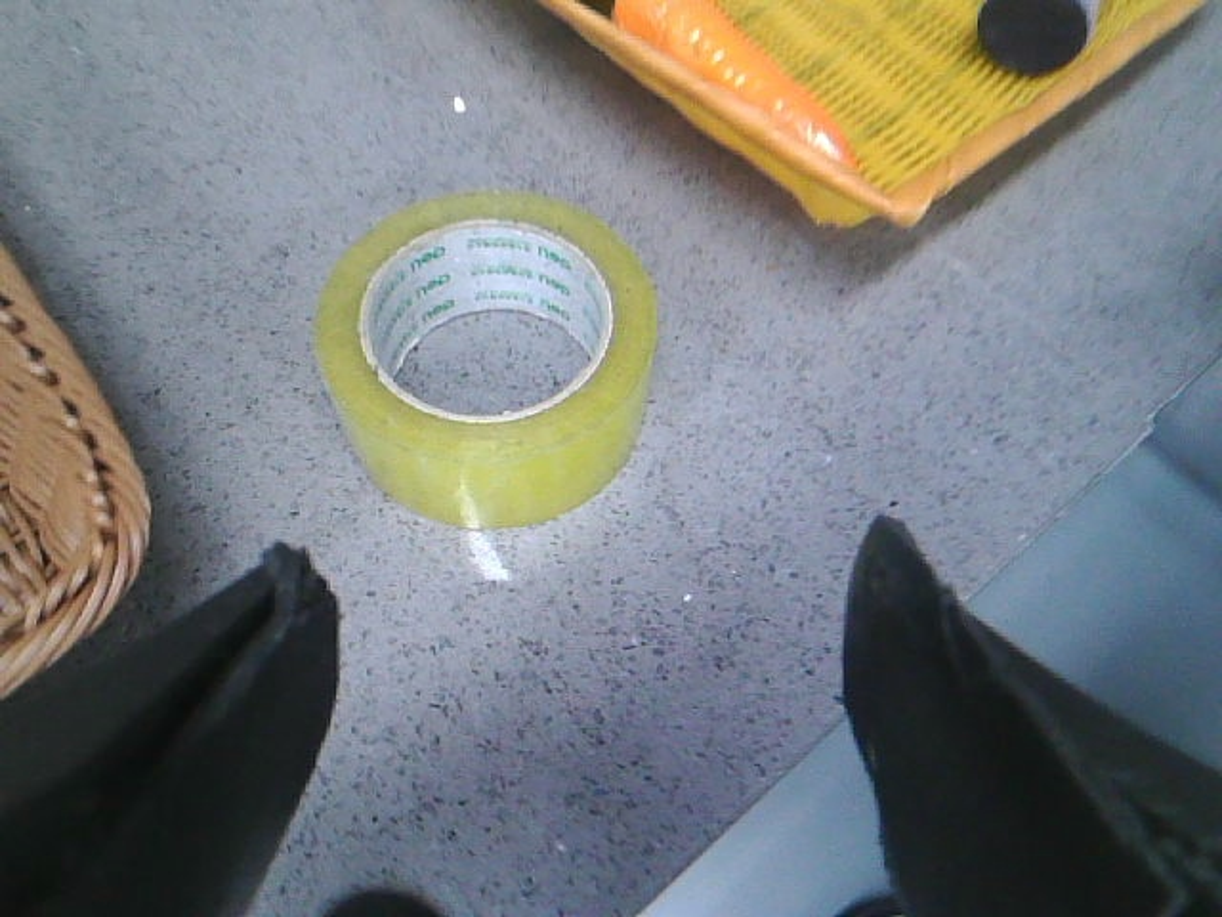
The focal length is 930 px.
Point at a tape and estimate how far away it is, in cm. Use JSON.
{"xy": [447, 258], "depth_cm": 33.4}
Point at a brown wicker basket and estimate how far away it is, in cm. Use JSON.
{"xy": [73, 501], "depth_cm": 25.3}
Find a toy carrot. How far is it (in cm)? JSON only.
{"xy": [707, 33], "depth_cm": 39.5}
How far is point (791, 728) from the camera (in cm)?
28.7
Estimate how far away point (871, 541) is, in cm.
11.0
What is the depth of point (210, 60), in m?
0.430
